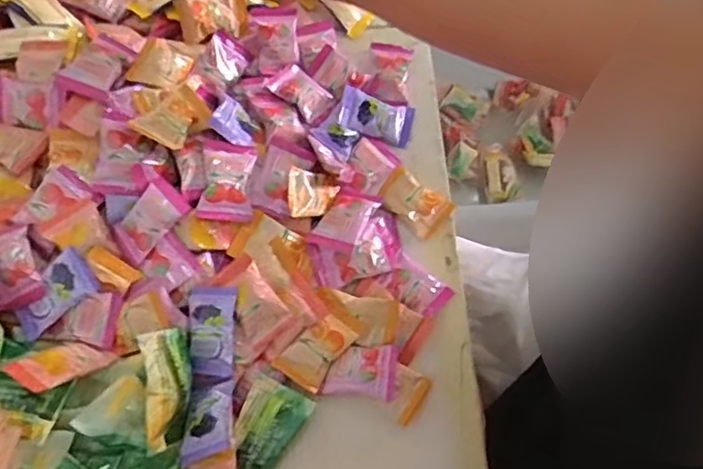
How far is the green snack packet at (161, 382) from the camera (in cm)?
36.6
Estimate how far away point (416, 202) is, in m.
0.445
